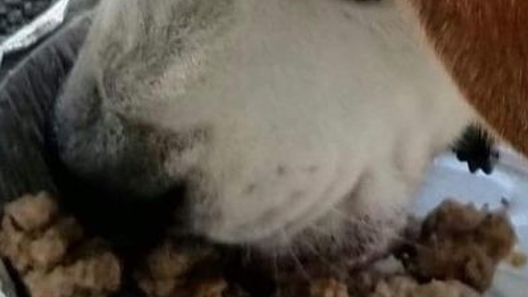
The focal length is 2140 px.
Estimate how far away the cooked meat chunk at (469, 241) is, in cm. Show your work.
Endpoints: (410, 246), (515, 246)
Physical size: about 2.0 cm
Size in the image = 515 - 410 = 105 px
Depth = focal length * physical size / size in the image = 2140 * 2.0 / 105 = 40.8 cm
